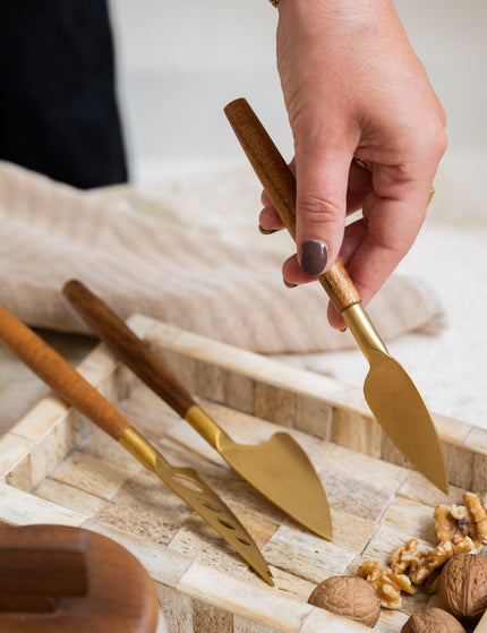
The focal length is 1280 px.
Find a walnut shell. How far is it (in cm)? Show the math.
Position in the image: (348, 598)
Opposite edges: (315, 588), (379, 608)
Apparent span = √((379 - 315)² + (608 - 588)²) = 67 px
Physical span ≈ 3.0 cm
Distance = focal length · physical span / apparent span = 1280 · 3.0 / 67 = 57.3 cm
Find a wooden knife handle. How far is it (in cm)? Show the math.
Position in the image: (283, 191)
Opposite edges: (233, 101), (349, 307)
Apparent span = √((349 - 233)² + (307 - 101)²) = 236 px
Physical span ≈ 11.8 cm
Distance = focal length · physical span / apparent span = 1280 · 11.8 / 236 = 64.0 cm
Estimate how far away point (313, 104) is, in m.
0.618
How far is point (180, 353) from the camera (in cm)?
74.2
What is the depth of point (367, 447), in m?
0.699
